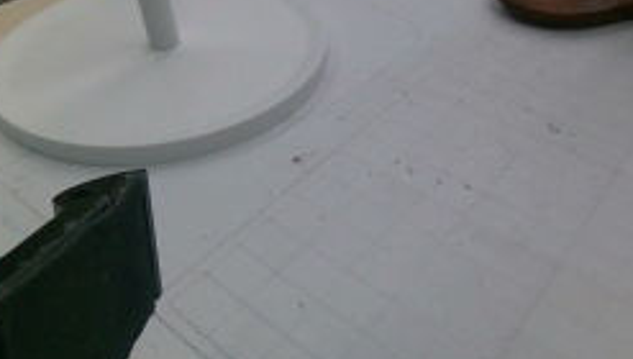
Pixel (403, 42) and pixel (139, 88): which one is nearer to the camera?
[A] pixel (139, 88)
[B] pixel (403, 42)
A
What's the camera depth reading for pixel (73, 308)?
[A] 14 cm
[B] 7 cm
B
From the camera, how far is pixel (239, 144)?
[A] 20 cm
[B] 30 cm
B
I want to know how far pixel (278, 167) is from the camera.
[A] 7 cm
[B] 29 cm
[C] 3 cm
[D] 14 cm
B
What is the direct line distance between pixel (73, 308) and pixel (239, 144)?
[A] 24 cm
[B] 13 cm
A
